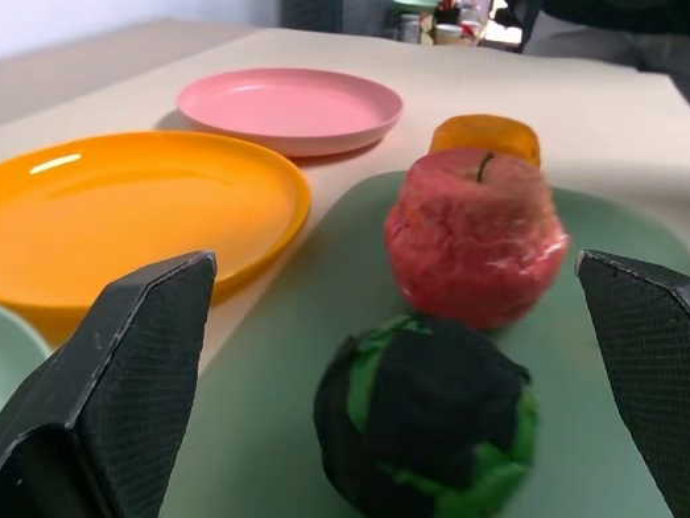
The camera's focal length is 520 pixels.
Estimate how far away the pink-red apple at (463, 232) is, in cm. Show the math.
Real size ≈ 7.6 cm
Opposite edges: (392, 209), (561, 264)
Size in the image = √((561 − 392)² + (264 − 209)²) = 178 px
Depth = focal length × real size / size in the image = 520 × 7.6 / 178 = 22.2 cm
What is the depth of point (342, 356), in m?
0.157
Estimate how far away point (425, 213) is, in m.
0.214
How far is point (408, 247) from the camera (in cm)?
21.9
